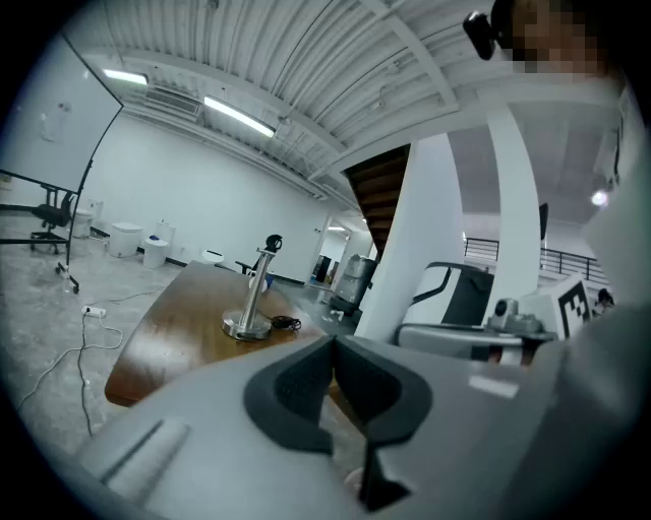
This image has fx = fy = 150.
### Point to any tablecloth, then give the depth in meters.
I don't see any tablecloth in this image.

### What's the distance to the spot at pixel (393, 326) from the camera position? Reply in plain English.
It's roughly 1.40 metres from the lens.

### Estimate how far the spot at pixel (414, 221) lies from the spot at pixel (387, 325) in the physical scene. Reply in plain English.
It's about 1.02 metres.

